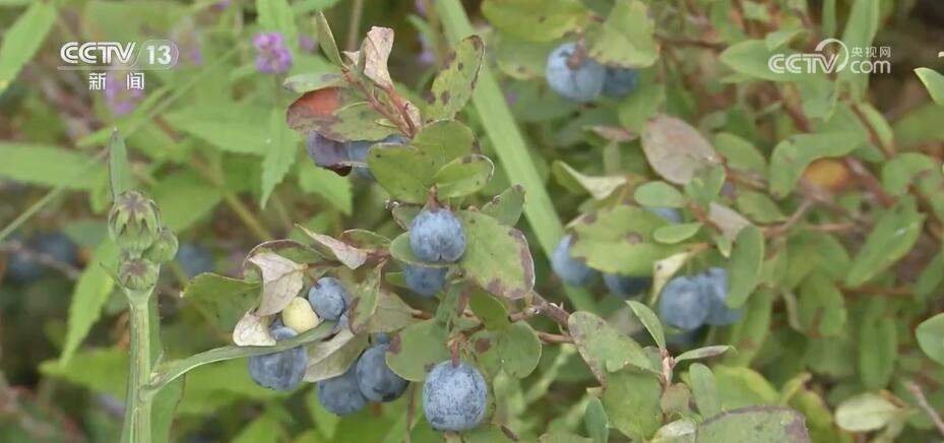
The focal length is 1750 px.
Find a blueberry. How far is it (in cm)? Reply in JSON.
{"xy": [454, 396], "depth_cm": 30.8}
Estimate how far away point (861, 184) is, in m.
0.422
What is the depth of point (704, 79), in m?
0.442
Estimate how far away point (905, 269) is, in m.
0.427
